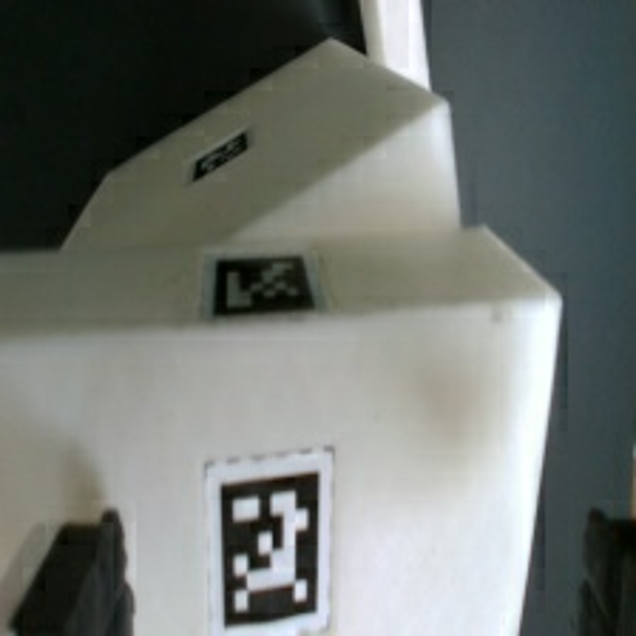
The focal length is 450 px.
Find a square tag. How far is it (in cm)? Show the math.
Position in the image: (268, 518)
Edge pixels: (207, 544), (326, 541)
Span in the image = sqrt((326 - 207)^2 + (544 - 541)^2) = 119 px
Actual span: about 2.4 cm
Depth = focal length * actual span / span in the image = 450 * 2.4 / 119 = 9.1 cm
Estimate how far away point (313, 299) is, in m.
0.089
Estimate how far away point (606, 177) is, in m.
0.281
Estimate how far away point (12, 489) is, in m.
0.079
